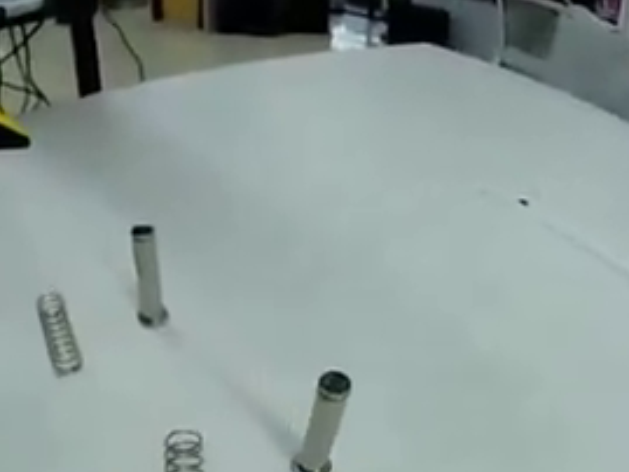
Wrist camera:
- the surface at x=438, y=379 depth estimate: 242 mm.
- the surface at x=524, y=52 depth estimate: 2308 mm.
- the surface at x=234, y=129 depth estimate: 499 mm.
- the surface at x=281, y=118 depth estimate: 539 mm.
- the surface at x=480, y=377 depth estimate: 246 mm.
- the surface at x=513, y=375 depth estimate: 250 mm.
